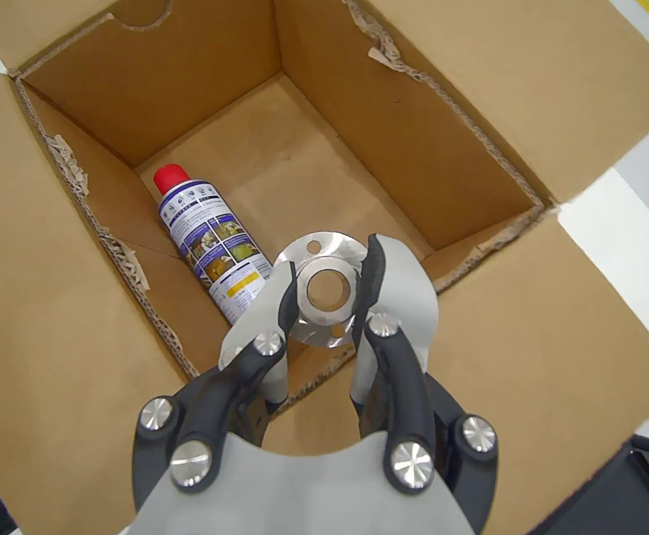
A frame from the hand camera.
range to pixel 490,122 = 6.9 in
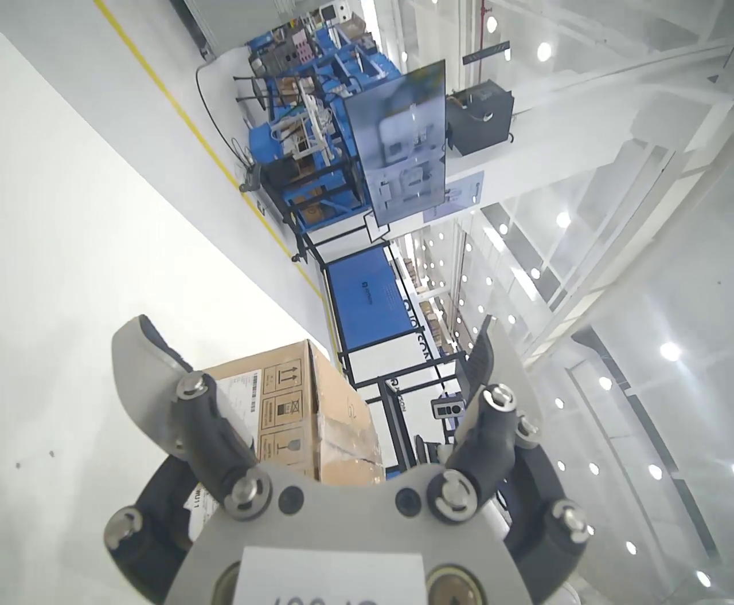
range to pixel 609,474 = 160.5 in
